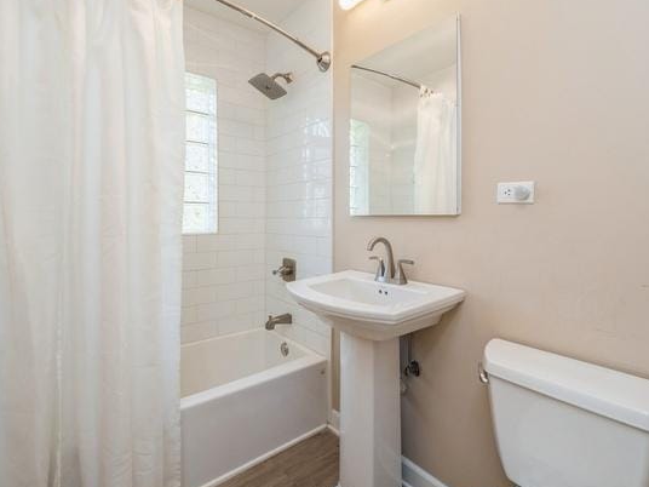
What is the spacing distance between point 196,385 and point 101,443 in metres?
0.93

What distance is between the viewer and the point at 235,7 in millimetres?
1448

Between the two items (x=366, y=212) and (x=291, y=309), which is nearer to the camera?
(x=366, y=212)

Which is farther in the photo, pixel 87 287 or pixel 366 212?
pixel 366 212

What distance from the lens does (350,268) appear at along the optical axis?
1701 millimetres

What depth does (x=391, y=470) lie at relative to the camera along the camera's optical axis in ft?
4.33

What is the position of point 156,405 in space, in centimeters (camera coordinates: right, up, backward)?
(-61, -59, -129)

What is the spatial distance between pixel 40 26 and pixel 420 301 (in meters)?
1.50

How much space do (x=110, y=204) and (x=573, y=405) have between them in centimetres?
148

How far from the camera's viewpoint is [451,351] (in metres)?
1.27

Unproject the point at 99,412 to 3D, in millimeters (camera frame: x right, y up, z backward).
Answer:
(-761, -571, -1209)

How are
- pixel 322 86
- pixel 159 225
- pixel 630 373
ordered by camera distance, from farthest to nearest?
pixel 322 86 → pixel 159 225 → pixel 630 373

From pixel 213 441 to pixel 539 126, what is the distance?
177 cm

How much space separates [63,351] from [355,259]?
3.86 ft

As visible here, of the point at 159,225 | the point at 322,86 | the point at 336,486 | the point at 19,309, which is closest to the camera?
the point at 19,309

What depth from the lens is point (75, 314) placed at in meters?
1.17

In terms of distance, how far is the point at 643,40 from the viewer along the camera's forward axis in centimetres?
76

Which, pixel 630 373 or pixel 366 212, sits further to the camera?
pixel 366 212

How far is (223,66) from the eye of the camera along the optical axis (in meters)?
2.11

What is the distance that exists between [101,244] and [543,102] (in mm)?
1523

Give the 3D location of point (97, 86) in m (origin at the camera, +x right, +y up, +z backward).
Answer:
(-0.78, 0.55, -1.15)

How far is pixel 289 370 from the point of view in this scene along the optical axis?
173 cm

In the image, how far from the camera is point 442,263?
127cm
